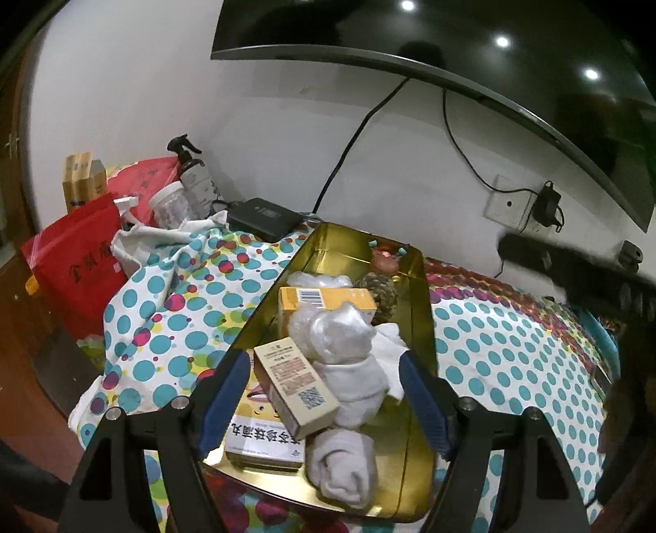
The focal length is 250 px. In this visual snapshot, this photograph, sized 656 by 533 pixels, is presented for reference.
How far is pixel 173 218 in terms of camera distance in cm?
34.7

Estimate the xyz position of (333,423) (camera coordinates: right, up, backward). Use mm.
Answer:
(6, -92, -147)

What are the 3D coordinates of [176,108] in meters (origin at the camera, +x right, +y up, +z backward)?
(-0.320, 0.379, -0.377)

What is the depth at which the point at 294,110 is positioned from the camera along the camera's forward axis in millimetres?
364

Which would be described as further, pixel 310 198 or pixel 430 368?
pixel 310 198

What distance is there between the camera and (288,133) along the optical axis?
39.1 centimetres

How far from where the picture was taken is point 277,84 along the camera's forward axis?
0.337 meters

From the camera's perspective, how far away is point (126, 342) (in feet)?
0.729

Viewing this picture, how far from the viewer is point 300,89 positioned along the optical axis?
33.9 cm

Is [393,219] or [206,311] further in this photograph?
[393,219]

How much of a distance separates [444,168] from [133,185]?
58.5 cm

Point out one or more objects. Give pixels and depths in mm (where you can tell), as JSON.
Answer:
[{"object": "yellow box", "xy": [323, 301], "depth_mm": 219}, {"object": "gold tray", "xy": [417, 414]}, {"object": "woven rope ball", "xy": [377, 292]}]

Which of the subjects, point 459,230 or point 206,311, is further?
point 459,230

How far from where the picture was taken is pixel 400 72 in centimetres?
25.6

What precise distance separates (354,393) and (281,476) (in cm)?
8.5

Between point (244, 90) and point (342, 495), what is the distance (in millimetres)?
559

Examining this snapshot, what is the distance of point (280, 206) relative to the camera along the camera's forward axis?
463 mm

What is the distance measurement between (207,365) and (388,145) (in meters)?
0.409
